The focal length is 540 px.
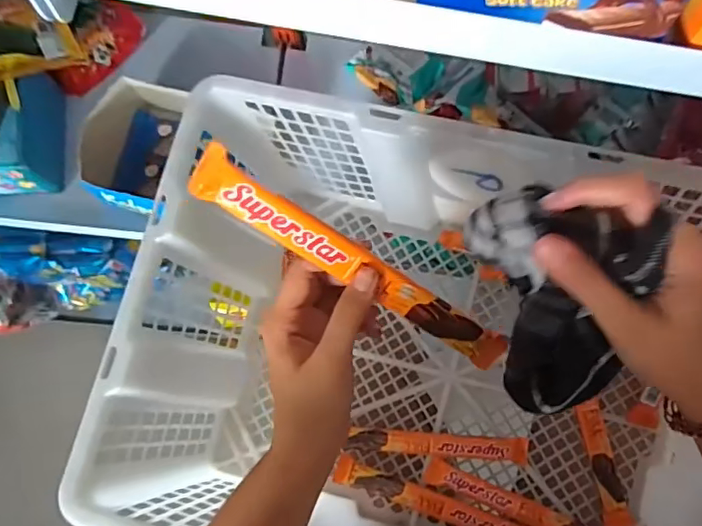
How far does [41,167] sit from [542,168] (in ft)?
1.800

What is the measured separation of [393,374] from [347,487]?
118mm

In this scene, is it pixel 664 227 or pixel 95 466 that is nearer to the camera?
pixel 664 227

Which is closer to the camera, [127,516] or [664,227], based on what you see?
[664,227]

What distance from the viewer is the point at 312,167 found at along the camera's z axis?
21.12 inches

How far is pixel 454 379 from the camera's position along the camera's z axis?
509 millimetres

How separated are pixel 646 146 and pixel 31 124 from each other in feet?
2.172

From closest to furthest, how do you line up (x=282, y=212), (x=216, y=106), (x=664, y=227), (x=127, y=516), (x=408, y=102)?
1. (x=664, y=227)
2. (x=282, y=212)
3. (x=127, y=516)
4. (x=216, y=106)
5. (x=408, y=102)

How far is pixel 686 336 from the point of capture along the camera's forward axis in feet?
0.745

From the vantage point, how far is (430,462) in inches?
19.26

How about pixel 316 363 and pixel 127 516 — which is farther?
pixel 127 516

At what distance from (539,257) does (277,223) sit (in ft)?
0.444

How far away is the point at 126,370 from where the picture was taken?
1.387ft

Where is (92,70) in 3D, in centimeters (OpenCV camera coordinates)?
(-29.4, -21.8, 73.7)

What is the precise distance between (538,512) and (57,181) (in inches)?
25.05

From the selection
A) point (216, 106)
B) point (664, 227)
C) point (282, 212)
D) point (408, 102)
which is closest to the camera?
point (664, 227)

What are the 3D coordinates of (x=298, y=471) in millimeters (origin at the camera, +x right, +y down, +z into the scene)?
(-29, 121, 305)

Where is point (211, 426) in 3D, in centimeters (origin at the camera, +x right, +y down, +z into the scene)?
(-13.5, 16.4, 54.2)

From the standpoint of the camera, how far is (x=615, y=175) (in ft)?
0.790

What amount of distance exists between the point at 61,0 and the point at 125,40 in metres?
0.473

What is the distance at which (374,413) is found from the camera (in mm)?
519

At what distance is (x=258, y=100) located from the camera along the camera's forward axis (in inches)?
18.32

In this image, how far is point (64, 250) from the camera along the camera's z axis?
0.881 metres
